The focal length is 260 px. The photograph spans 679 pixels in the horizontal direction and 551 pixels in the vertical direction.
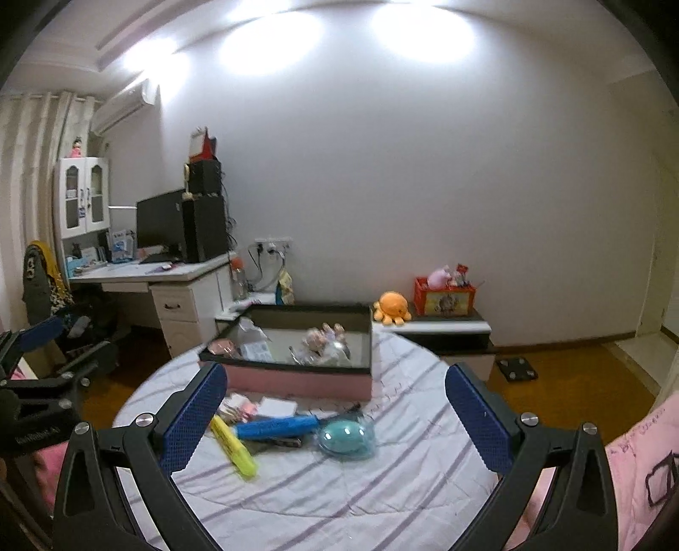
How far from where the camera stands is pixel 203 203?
1244 mm

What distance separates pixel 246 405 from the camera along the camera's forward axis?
319 mm

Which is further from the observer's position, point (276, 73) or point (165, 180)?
point (165, 180)

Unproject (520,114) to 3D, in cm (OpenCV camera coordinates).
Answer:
(120.4, -113.2, 106.0)

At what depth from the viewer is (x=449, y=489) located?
19.2 centimetres

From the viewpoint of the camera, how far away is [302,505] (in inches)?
7.57

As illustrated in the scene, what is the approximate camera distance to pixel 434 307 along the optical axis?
51.77 inches

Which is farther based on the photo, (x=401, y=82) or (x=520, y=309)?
(x=520, y=309)

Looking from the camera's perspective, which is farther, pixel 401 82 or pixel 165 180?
pixel 165 180

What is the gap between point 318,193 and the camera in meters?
1.423

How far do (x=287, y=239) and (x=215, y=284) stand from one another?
499 mm

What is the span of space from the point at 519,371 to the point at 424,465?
157.6 centimetres

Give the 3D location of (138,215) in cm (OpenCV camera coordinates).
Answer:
(-141.0, -53.7, 144.5)

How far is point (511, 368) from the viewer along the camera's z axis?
135.7 cm

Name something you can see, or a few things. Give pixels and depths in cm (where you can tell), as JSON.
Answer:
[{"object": "yellow highlighter", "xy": [234, 447], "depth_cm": 24.2}, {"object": "orange plush", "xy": [393, 307], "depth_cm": 125.7}, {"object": "blue highlighter", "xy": [276, 426], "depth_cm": 27.4}, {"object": "red crate", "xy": [444, 295], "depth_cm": 128.8}, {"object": "clear dome", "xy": [346, 437]}]

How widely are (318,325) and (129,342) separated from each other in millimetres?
2288

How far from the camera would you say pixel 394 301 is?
1.262 meters

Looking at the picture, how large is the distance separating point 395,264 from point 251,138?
117.8 centimetres
